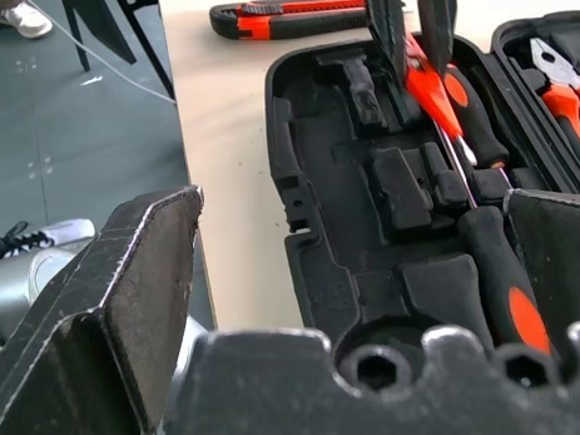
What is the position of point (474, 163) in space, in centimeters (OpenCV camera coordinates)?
(10.0, -2.9, 26.3)

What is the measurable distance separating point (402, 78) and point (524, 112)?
72 mm

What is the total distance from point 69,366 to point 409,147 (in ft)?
0.833

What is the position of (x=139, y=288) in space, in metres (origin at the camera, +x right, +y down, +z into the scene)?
(-0.020, 0.010, 0.070)

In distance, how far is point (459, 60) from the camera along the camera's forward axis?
1.033 ft

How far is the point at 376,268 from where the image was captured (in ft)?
0.804

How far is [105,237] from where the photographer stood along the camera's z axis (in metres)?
0.072

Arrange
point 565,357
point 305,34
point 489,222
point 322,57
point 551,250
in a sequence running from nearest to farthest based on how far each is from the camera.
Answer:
point 565,357, point 551,250, point 489,222, point 322,57, point 305,34

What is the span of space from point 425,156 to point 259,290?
0.115 m

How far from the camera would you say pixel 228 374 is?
1.99 inches

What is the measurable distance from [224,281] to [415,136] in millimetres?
140

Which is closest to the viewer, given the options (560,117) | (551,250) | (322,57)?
(551,250)

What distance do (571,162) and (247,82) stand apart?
212mm

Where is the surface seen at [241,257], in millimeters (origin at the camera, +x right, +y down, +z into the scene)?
(-25, 20, 264)

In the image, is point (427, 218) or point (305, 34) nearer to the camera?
point (427, 218)

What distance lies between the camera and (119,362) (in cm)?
6.5

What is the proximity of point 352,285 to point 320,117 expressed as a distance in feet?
0.417

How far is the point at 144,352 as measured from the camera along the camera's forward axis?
2.79 inches

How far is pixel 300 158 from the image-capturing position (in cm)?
28.8

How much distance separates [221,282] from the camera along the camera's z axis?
25.7cm

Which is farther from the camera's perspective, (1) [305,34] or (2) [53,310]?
(1) [305,34]

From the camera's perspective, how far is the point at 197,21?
39.3 cm

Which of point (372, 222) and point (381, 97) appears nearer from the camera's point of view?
point (372, 222)
